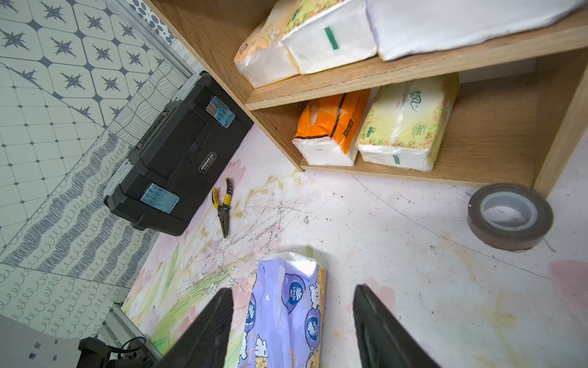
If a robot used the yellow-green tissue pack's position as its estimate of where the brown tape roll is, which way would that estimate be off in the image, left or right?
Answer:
left
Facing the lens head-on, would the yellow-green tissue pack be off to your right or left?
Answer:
left
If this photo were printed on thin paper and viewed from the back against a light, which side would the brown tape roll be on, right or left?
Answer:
left
